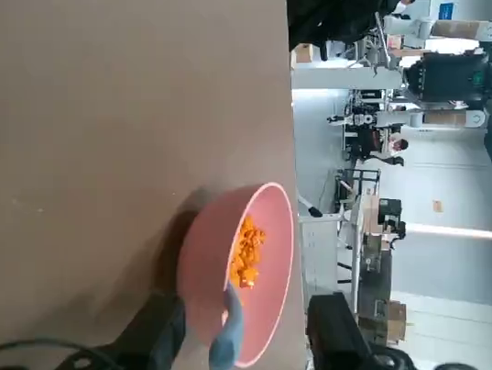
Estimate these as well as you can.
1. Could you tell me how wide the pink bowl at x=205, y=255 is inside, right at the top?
127 mm
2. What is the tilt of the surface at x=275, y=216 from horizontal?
75°
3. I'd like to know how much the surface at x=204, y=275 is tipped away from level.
71°
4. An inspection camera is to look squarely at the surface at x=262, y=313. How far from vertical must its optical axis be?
75°
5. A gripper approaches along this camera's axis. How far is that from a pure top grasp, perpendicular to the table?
67°
